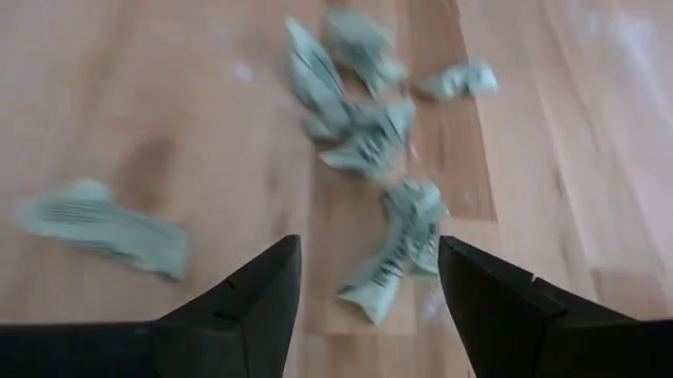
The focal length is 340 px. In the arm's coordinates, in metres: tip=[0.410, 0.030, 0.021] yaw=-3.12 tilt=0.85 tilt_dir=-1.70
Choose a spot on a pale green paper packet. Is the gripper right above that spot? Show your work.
Pale green paper packet: at (76, 214)
Spot straight below the gripper: (356, 269)
Gap right in the picture: about -0.103 m
Gap up in the picture: about 0.013 m
Picture right, in the arm's axes = (cos(yaw), sin(yaw)) = (cos(-3.12), sin(-3.12)) = (-1.000, -0.022)
Picture up, in the arm's axes = (-sin(yaw), cos(yaw)) = (0.022, -1.000)
Move = gap right * picture right + gap up * picture up = -0.103 * (-1.000, -0.022) + 0.013 * (0.022, -1.000) = (0.103, -0.011) m
Target = tip + move = (0.410, 0.030) + (0.103, -0.011) = (0.513, 0.019) m
Length of the move = sqrt(0.103^2 + (-0.011)^2) = 0.104 m
Lined up (within 0.02 m)? 0.104 >= 0.02, so no
